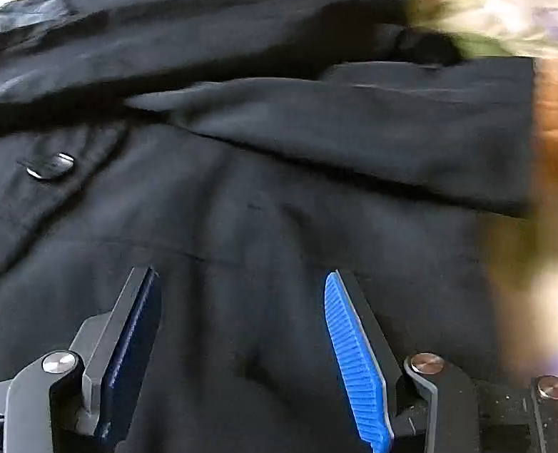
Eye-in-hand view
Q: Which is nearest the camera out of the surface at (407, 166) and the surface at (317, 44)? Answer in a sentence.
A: The surface at (407, 166) is closer to the camera.
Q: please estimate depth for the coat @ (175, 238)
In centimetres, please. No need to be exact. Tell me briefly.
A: Approximately 17 cm.
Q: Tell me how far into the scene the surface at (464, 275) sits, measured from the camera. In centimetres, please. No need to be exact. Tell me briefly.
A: Roughly 15 cm from the viewpoint.
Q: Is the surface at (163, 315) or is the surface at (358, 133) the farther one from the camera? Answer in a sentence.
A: I'd go with the surface at (358, 133).
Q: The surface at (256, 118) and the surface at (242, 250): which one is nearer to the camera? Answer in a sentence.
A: The surface at (242, 250) is closer to the camera.
